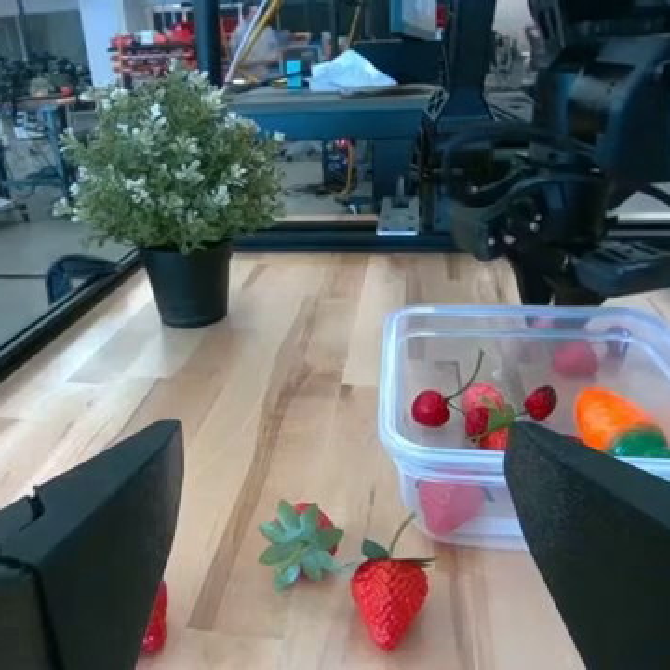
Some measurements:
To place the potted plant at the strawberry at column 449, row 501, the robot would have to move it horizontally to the right in the image.
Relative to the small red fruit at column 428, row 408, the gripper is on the left.
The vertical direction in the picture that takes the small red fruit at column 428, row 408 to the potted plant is up.
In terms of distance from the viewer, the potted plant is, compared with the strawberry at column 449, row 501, farther.
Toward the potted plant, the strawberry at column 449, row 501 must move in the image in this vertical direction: up.
